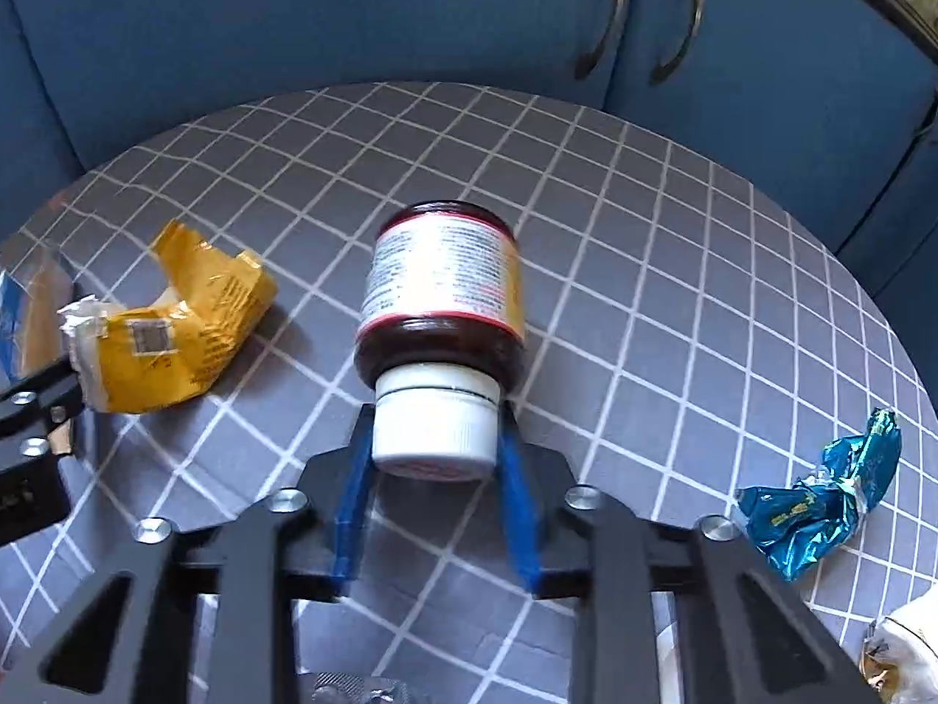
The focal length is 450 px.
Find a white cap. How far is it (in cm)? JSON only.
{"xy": [436, 416], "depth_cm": 9.5}
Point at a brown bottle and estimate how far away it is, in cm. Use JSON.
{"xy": [441, 336], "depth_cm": 10.1}
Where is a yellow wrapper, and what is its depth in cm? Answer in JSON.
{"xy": [138, 359], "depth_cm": 11.3}
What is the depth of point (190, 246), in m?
0.146
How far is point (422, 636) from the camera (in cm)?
9.4
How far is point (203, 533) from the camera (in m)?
0.071
